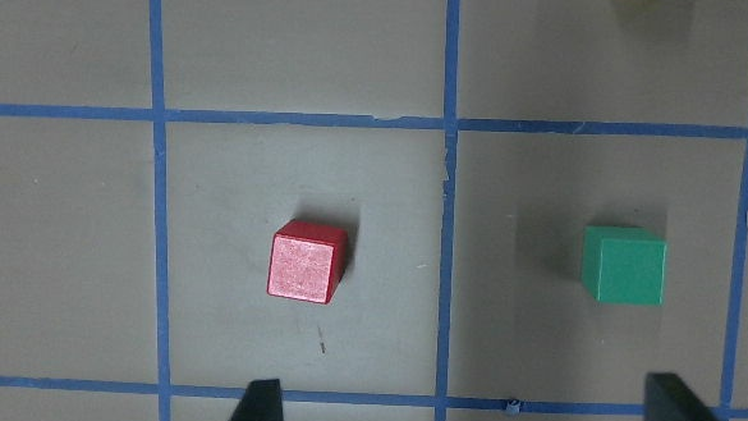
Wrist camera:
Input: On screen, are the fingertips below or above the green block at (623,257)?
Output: In the image, the fingertips are below the green block at (623,257).
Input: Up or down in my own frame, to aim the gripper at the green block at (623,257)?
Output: Go down.
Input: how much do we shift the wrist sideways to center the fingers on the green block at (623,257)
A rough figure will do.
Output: Close to 0.14 meters right.
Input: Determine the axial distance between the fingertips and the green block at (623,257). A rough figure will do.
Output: The green block at (623,257) is 0.28 meters ahead.
